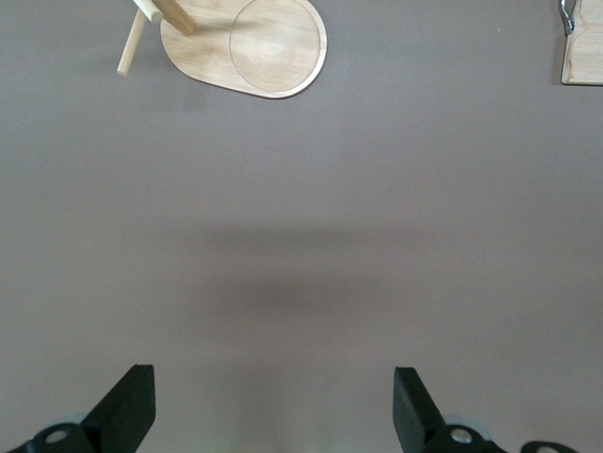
The point at (328, 27) sits 20.7 in from the camera.
Looking through the camera, the point at (450, 205) is about 22.6 in away.
As far as I can tell, the point at (230, 330) is 24.6 in from the camera.
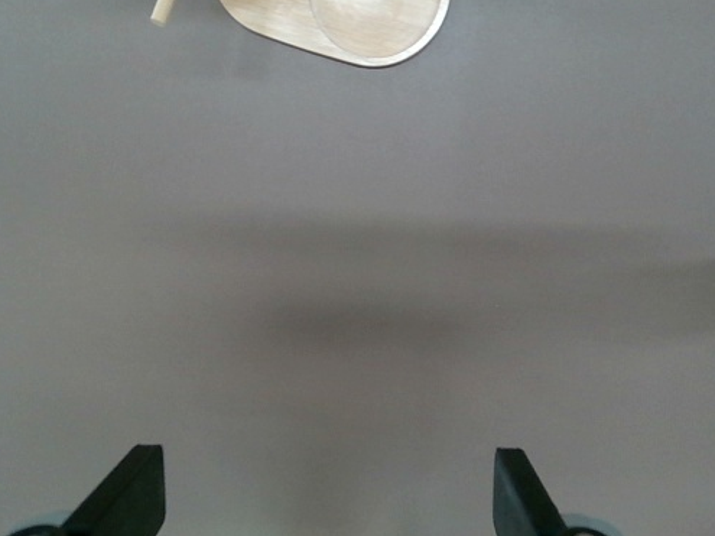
The point at (497, 283) sits 22.3 in from the camera.
Looking through the camera, the point at (48, 78) is about 20.8 in away.
As far as I can tell, the point at (447, 435) is 24.4 in from the camera.
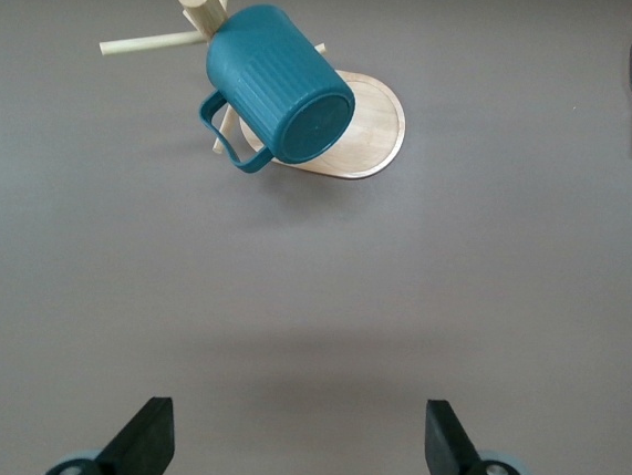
The point at (195, 312) sits 22.9 in from the camera.
Looking through the camera, the point at (438, 298) is about 22.3 in away.
As far as I can tell, the point at (469, 412) is 22.3 in from the camera.
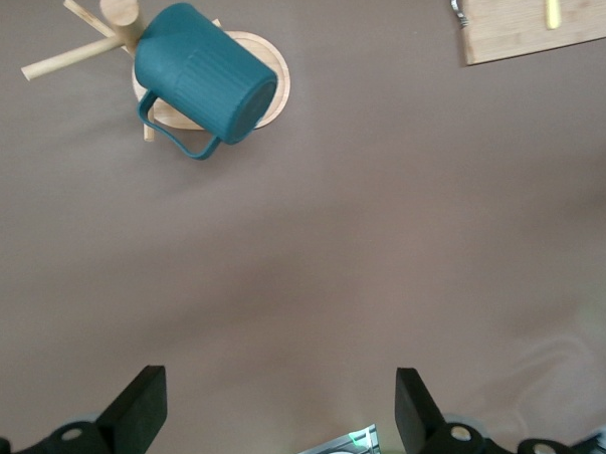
The point at (176, 311) sits 23.9 in from the camera.
Looking through the camera, the point at (376, 353) is about 28.2 in away.
As far as I can tell, the point at (340, 399) is 28.1 in from the camera.
